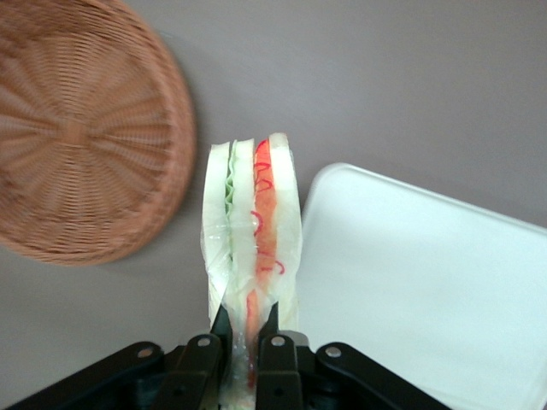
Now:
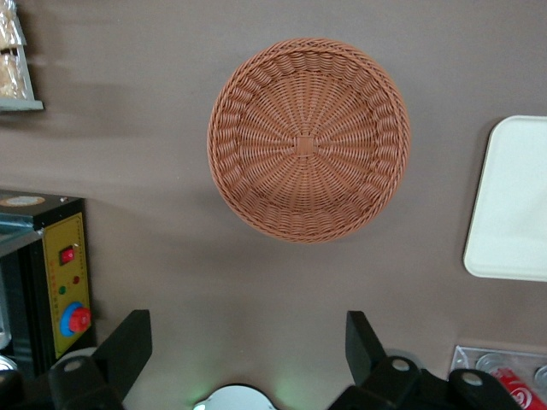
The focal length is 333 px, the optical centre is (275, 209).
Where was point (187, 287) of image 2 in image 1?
out of view
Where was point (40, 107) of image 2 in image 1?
out of view
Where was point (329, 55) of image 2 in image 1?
[103, 14]
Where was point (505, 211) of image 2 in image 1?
[322, 281]
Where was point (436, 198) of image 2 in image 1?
hidden
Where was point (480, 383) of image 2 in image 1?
on the gripper
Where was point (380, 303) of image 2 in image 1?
hidden
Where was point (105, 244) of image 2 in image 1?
out of view
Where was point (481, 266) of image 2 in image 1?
hidden
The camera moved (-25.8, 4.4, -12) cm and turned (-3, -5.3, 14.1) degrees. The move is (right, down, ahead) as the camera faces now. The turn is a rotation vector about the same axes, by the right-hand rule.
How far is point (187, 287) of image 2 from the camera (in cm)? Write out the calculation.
In image 1: out of view, so can't triangulate
Depth ≈ 61.7 cm
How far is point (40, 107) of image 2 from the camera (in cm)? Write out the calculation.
In image 1: out of view, so can't triangulate
Depth ≈ 54.0 cm
